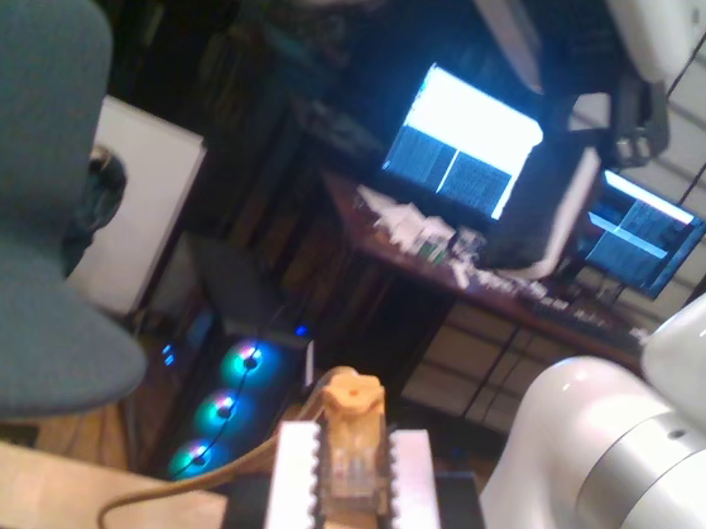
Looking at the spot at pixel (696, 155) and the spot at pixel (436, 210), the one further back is the spot at pixel (696, 155).
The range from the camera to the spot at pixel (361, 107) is 2.4 metres.
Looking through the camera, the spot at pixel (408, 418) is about 3.0 metres away.
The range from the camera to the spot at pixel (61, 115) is 1.5 metres.
